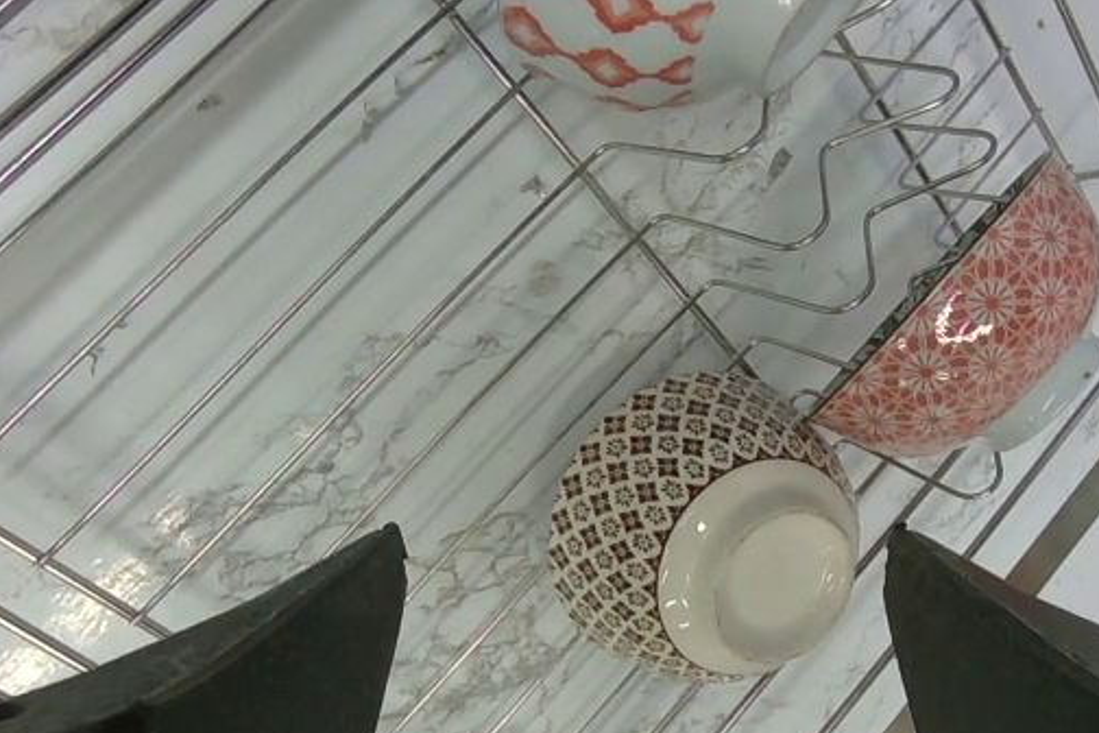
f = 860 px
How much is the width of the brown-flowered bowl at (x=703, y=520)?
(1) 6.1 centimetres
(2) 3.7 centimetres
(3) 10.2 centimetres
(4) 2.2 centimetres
3
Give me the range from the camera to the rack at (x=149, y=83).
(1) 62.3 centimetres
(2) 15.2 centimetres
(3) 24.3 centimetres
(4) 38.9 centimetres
3
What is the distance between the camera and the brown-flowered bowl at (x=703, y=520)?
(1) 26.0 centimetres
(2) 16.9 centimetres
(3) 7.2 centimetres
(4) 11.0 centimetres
1
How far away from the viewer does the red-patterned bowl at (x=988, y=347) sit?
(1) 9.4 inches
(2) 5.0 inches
1
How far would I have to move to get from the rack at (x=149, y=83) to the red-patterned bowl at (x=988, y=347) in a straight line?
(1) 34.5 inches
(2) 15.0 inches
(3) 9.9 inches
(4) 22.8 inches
3
